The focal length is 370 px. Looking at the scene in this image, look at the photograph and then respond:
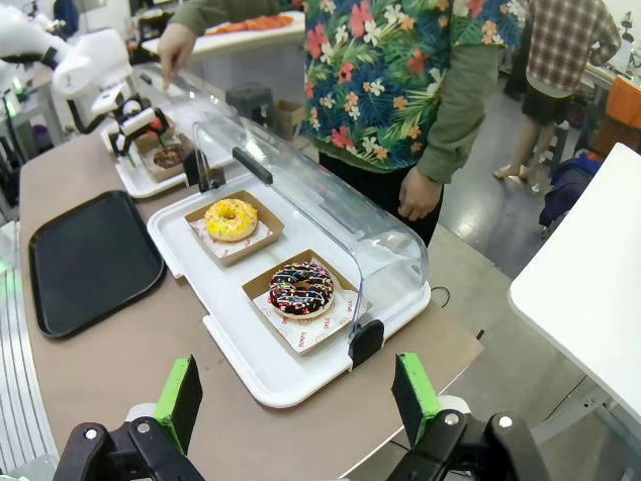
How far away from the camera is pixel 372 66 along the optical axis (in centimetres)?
63.4

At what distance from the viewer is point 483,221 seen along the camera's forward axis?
6.406 ft

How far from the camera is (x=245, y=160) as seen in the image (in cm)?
46.6

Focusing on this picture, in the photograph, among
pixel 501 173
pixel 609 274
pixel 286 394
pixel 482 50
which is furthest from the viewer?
pixel 501 173

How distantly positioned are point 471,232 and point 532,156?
2.782 feet

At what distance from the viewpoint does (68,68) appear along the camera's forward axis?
0.55 m

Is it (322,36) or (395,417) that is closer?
(395,417)

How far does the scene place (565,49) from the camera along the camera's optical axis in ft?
4.47

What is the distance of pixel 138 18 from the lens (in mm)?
3961

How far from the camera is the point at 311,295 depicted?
0.50m

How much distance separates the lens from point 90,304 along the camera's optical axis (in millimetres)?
528

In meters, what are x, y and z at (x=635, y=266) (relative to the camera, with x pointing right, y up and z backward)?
(0.684, -0.052, -0.582)

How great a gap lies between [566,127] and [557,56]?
0.39 meters

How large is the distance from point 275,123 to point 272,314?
240.6cm

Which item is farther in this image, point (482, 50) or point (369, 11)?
point (369, 11)

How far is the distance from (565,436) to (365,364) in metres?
1.24

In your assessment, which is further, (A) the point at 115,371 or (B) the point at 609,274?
(B) the point at 609,274

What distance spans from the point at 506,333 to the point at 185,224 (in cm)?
138.8

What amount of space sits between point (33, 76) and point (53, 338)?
2769 millimetres

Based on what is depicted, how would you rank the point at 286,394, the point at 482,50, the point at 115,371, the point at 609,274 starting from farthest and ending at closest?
the point at 609,274 > the point at 482,50 > the point at 115,371 > the point at 286,394

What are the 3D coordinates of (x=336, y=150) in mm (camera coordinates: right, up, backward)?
(37, 212, -839)

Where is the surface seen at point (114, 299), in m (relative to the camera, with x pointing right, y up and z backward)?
(-0.342, -0.097, -0.537)

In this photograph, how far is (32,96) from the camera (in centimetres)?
189.4
